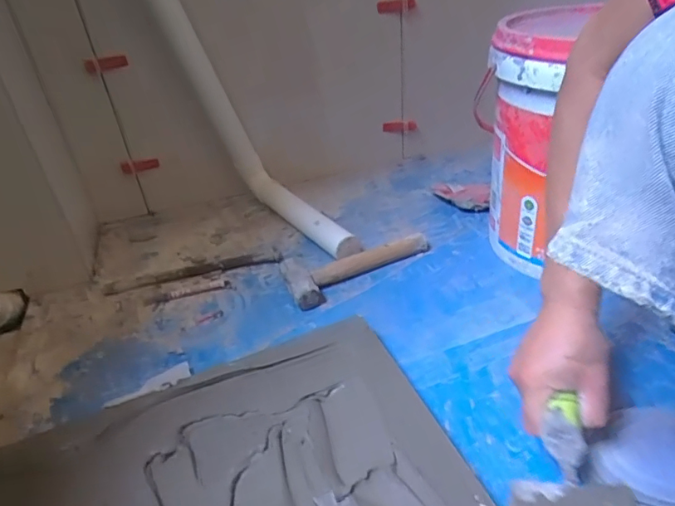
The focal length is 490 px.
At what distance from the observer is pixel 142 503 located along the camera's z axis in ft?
1.487

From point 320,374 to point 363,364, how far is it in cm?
5.1

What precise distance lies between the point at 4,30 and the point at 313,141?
0.615 metres

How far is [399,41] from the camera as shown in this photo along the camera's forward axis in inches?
41.90

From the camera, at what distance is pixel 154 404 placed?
556 mm

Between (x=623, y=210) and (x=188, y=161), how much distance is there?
93.6cm

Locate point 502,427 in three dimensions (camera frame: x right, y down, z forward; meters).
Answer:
(0.184, 0.194, 0.529)

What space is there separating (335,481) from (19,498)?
30.7cm

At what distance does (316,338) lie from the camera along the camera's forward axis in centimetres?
62.1

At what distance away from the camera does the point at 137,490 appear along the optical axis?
467 mm

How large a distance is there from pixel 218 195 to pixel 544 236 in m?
0.751

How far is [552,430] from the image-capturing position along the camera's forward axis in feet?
1.317

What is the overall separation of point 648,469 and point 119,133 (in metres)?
0.944

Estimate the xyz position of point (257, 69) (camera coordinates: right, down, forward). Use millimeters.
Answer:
(-149, -346, 931)

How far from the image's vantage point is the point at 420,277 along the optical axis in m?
0.778

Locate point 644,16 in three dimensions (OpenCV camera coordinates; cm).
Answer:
(23.6, -18.1, 37.1)

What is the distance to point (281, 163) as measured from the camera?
1145 mm

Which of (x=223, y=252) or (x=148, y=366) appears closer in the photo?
(x=148, y=366)

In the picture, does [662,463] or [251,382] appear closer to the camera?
[662,463]

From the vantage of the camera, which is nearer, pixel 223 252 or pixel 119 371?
pixel 119 371

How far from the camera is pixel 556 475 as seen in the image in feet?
1.573

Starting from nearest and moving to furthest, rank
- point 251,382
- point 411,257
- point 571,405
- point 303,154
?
1. point 571,405
2. point 251,382
3. point 411,257
4. point 303,154

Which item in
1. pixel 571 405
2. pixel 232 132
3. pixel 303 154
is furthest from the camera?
pixel 303 154
